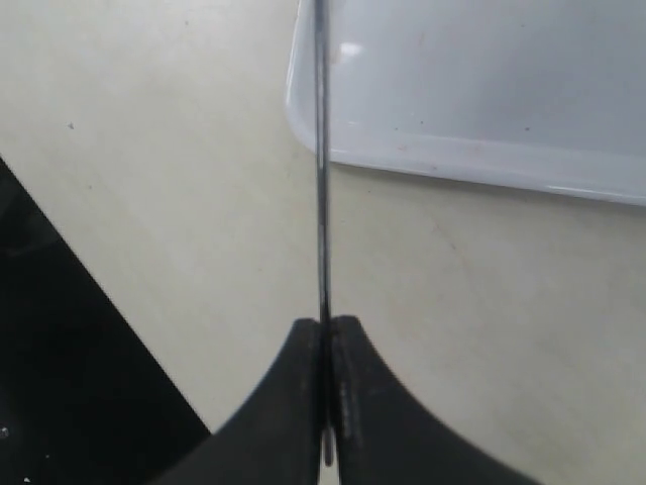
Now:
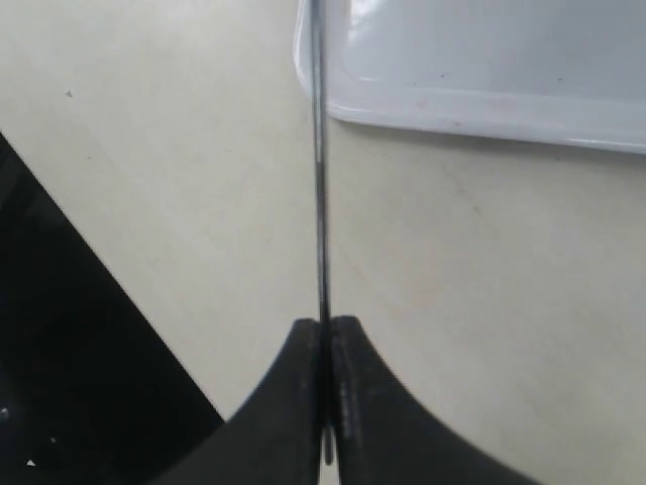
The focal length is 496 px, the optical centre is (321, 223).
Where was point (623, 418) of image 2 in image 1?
[582, 441]
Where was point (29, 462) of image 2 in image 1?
[26, 479]
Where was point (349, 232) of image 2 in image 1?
[335, 264]
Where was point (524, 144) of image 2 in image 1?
[494, 188]
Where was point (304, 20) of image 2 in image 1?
[295, 68]
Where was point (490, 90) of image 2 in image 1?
[463, 138]
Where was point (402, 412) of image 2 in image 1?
on the gripper
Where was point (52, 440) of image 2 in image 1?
[46, 456]
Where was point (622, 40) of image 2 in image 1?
[582, 98]
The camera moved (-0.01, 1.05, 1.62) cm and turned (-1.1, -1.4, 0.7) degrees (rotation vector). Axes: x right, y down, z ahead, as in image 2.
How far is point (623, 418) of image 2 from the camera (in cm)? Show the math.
Same point in image 1: (582, 441)
Lens distortion: small
With the camera's turn undone = (582, 441) rotated by (1.1, 1.4, -0.7) degrees = (598, 429)
Parallax in x = 598 - 623 = -25 px
Pixels from centre = 598 - 321 = 277 px
Depth = (focal length × move right - pixels from centre × move ahead) / parallax = (496 × (-0.01) - 277 × 1.62) / (-25) = (-4.96 - 448.74) / (-25) = -453.7 / (-25) = 18.1 cm
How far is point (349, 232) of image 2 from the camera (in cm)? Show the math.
Same point in image 1: (335, 264)
Lens distortion: small
With the camera's turn undone = (335, 264) rotated by (1.1, 1.4, -0.7) degrees = (348, 254)
Parallax in y = 254 - 232 = 22 px
Pixels from centre = 254 - 223 = 31 px
Depth = (focal length × move down - pixels from centre × move ahead) / parallax = (496 × 1.05 - 31 × 1.62) / 22 = (520.8 - 50.22) / 22 = 470.58 / 22 = 21.4 cm
